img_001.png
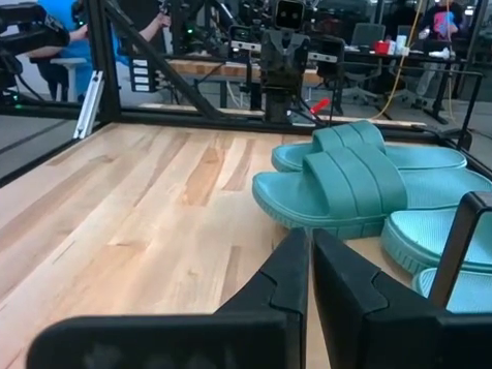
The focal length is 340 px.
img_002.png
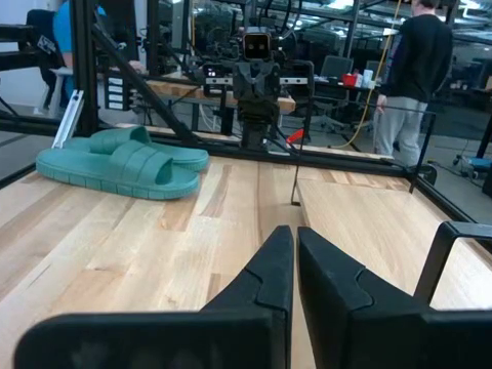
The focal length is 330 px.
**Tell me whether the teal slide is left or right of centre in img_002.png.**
left

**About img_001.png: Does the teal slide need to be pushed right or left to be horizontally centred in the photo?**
left

